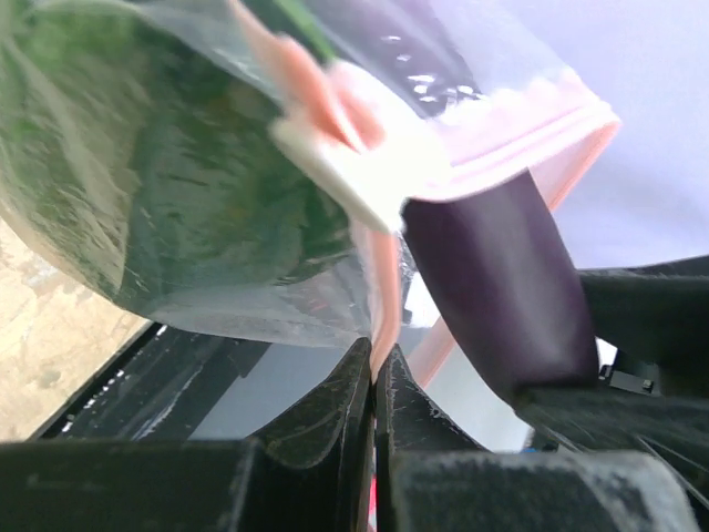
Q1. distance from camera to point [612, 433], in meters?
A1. 0.147 meters

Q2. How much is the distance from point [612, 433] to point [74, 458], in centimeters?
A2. 15.8 centimeters

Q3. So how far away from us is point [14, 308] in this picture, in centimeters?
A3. 30.5 centimeters

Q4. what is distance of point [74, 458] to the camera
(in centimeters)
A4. 3.4 centimeters

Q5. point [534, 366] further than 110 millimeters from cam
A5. yes

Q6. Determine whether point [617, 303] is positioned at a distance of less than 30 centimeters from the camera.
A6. yes

